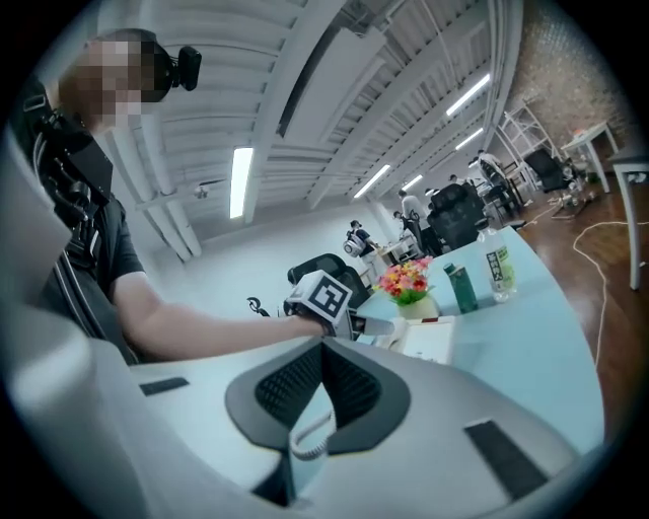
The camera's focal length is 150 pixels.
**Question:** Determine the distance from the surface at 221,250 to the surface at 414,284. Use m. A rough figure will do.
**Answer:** It comes to 3.1 m.

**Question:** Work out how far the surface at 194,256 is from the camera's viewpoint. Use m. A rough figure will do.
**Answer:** Estimated at 2.3 m.

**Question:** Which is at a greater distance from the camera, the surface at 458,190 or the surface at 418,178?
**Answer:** I'd go with the surface at 418,178.

